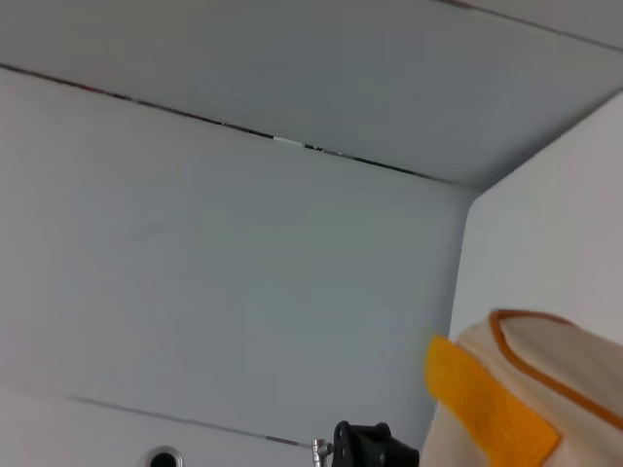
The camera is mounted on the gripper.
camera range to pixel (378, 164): 34.2in.
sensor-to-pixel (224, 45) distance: 24.6in.
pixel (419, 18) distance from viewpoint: 19.7in.
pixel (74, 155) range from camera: 32.7in.
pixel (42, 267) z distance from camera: 31.5in.
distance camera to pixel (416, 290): 33.6in.
